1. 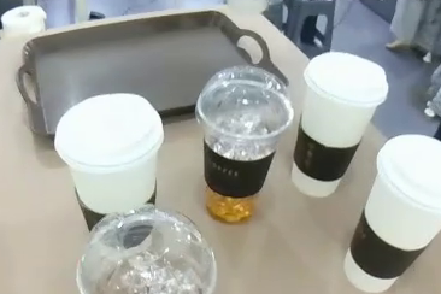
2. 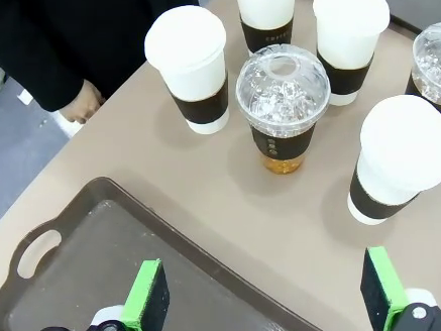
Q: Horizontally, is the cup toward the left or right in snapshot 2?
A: right
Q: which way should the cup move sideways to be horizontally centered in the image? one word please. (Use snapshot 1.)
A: left
